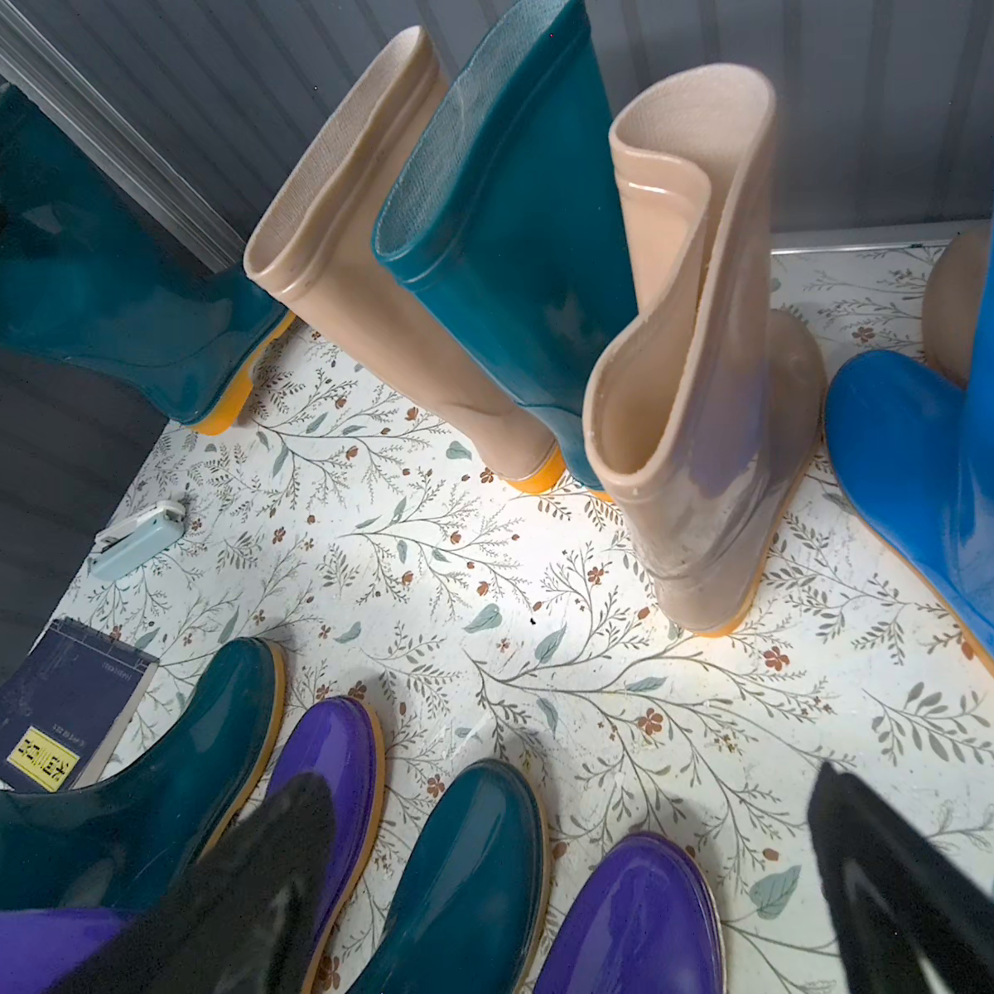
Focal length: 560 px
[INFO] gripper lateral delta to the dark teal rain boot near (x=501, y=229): left 3.7 cm
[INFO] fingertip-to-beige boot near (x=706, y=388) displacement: right 3.5 cm, up 4.1 cm, forward 9.1 cm
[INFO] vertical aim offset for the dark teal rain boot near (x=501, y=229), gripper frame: up 7.2 cm
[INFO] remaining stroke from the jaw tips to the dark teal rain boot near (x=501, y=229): 21.4 cm
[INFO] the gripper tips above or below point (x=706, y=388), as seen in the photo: below
